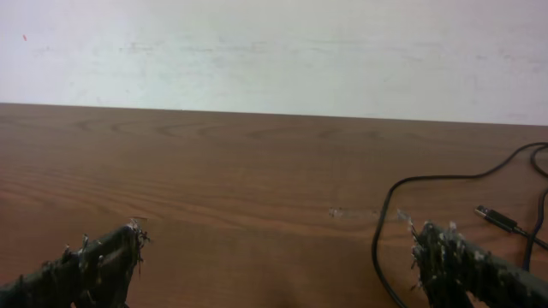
Depth reading at the spot at pixel (129, 128) in cm?
Answer:
58.9
Compute the depth of the spot at pixel (373, 179) in camera coordinates. Give it in cm.
Answer:
41.0
In this picture, how far from the camera is the spot at pixel (356, 103) in cm?
Answer:
59.1
How do the spot at pixel (410, 120) and the spot at pixel (526, 180) compare, which is closer to the camera?
Answer:
spot at pixel (526, 180)
Estimate depth: the spot at pixel (312, 190). Give it in cm.
Answer:
39.3
What depth would a depth sensor at the camera report for the spot at pixel (516, 247) in cm?
Answer:
29.7
Could you work out the distance between the spot at pixel (410, 120) and the spot at pixel (373, 179) in cm?
Answer:
24.6
